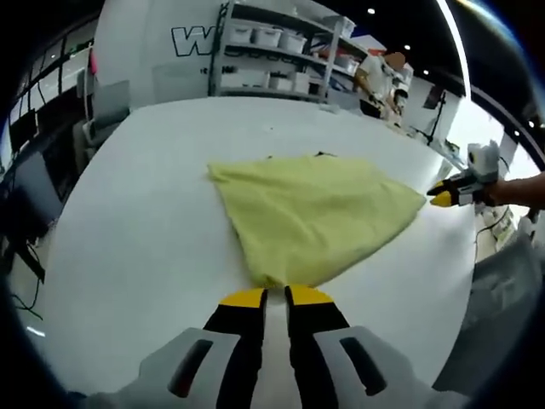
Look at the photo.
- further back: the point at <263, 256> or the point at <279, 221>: the point at <279, 221>
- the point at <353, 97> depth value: 52.8 in
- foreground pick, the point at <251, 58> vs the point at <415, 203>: the point at <415, 203>
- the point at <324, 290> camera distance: 5.9 in
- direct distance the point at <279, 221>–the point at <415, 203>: 11.5 in
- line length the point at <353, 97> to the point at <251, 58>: 67.3 in
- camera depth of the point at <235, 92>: 78.9 in
